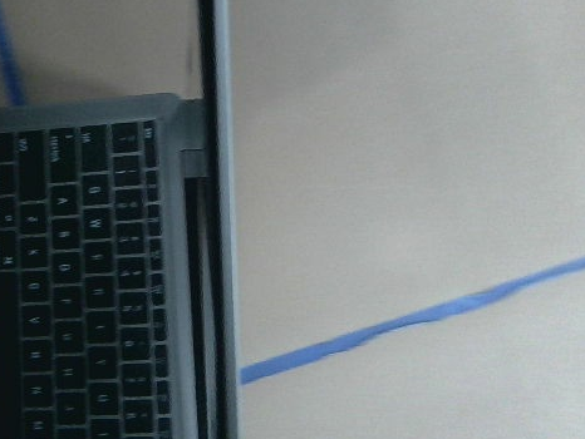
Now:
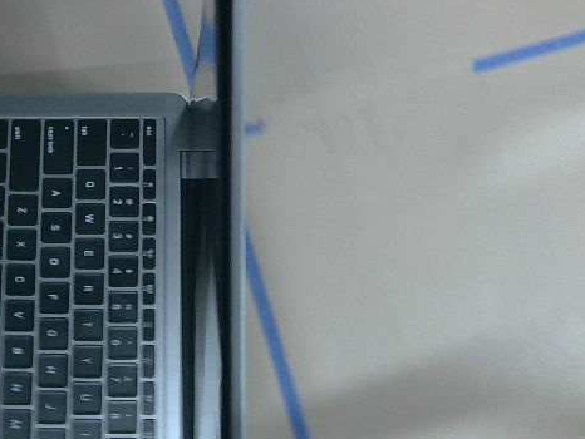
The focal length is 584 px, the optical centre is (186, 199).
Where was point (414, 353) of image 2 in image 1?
out of view
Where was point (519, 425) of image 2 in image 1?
out of view
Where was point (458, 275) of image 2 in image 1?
out of view
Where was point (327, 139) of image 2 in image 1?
out of view
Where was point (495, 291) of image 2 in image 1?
out of view
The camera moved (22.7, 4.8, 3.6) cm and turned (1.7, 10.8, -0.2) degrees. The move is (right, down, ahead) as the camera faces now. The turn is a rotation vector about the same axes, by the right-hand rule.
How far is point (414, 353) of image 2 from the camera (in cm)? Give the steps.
In image 1: out of view, so can't triangulate
Estimated depth ≈ 38.8 cm
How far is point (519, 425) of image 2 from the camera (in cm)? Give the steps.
In image 1: out of view, so can't triangulate
Estimated depth ≈ 39.6 cm
